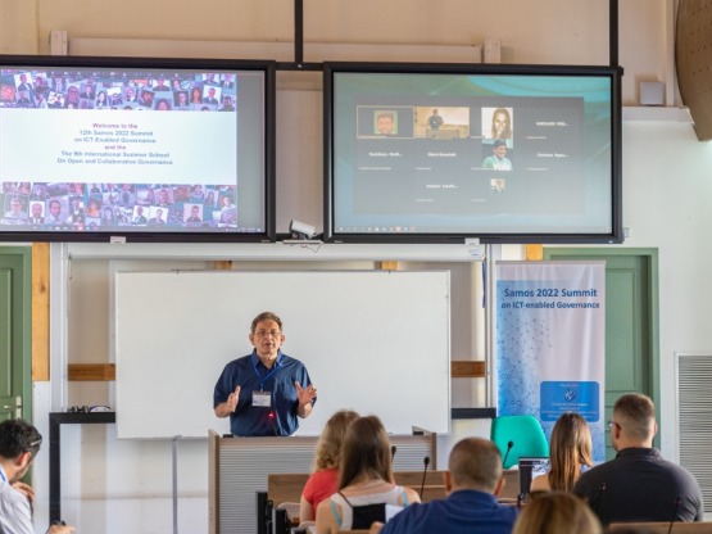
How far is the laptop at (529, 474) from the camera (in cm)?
644.9
